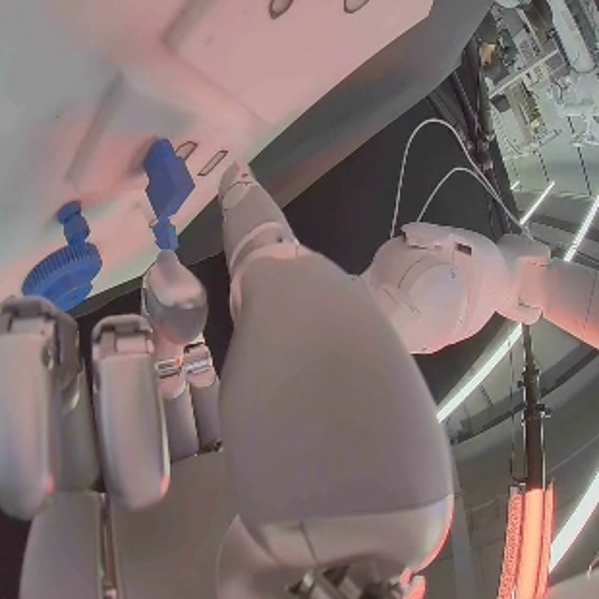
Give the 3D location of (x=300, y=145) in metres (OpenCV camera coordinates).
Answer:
(0.005, -0.146, 0.294)

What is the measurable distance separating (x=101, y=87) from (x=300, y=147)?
26.6 cm

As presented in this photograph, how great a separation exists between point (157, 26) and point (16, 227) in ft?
0.32

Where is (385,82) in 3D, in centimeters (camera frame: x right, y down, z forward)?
(11.1, -20.2, 26.6)

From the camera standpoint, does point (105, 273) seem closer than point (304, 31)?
No

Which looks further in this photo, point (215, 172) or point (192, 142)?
point (215, 172)

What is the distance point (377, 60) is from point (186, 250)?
1.042ft

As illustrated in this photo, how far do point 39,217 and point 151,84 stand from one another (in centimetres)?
7.7

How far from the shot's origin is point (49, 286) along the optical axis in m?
0.11

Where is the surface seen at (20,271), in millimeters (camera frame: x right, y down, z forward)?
(-160, -13, 93)

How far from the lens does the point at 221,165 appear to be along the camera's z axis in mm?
177

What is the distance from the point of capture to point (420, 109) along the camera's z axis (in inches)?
22.64

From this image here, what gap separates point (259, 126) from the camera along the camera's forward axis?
0.569ft

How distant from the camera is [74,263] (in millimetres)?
123

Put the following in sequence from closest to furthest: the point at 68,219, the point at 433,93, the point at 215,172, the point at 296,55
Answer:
the point at 68,219 → the point at 296,55 → the point at 215,172 → the point at 433,93

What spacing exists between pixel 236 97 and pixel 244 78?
0.040 ft

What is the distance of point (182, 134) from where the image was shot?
0.376 feet

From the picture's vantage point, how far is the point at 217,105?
11.8 cm

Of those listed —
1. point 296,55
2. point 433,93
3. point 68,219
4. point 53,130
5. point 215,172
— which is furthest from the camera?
point 433,93

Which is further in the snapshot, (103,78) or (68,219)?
(68,219)

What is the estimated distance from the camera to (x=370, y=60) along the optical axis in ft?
0.62

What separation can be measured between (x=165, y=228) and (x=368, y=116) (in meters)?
0.33

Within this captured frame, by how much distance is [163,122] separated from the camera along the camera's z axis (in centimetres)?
9.7
